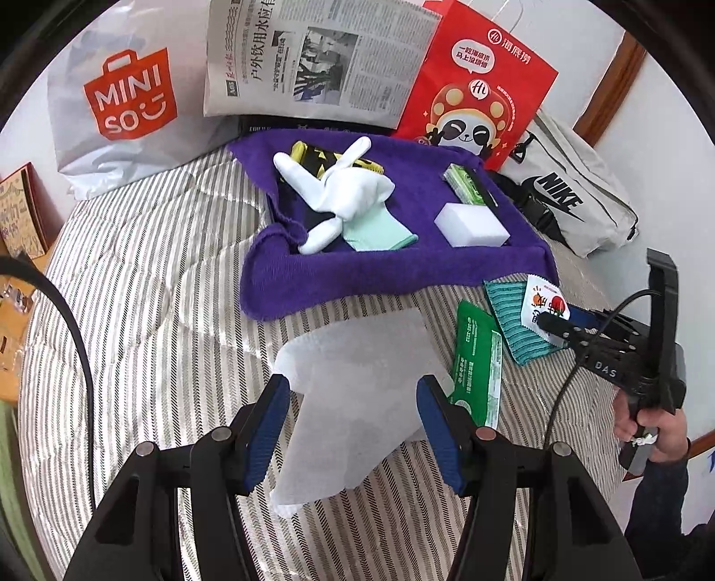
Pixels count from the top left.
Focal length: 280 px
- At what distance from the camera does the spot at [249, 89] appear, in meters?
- approximately 0.196 m
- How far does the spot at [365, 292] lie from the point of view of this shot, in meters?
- approximately 0.213 m
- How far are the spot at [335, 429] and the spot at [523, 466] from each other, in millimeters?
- approximately 119 mm
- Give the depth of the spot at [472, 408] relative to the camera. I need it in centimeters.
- approximately 18.6 cm
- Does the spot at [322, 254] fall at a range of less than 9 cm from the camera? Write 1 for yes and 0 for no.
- 0
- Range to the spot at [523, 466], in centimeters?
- approximately 6.2 cm
